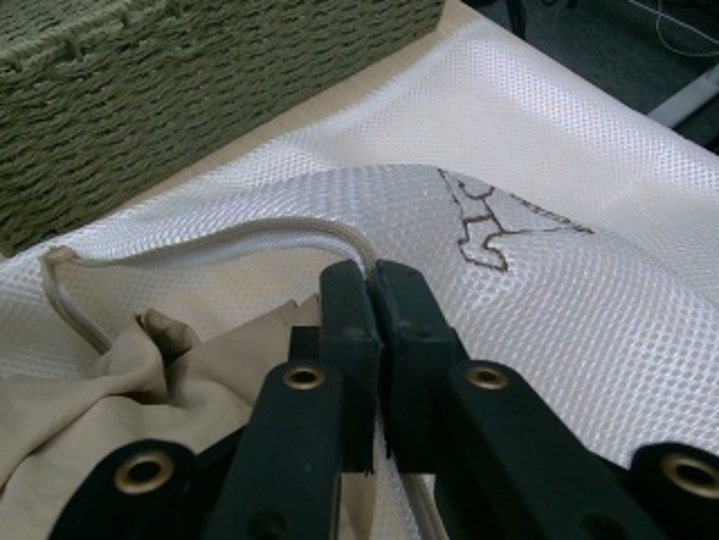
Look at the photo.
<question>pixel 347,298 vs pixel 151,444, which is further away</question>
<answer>Pixel 347,298.</answer>
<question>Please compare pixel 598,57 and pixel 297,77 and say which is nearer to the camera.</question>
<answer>Pixel 297,77.</answer>
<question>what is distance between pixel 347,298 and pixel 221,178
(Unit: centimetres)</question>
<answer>25.3 cm.</answer>
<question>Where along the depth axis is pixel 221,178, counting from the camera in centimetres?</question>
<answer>32.0 cm.</answer>
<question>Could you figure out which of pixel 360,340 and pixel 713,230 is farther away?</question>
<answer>Pixel 713,230.</answer>
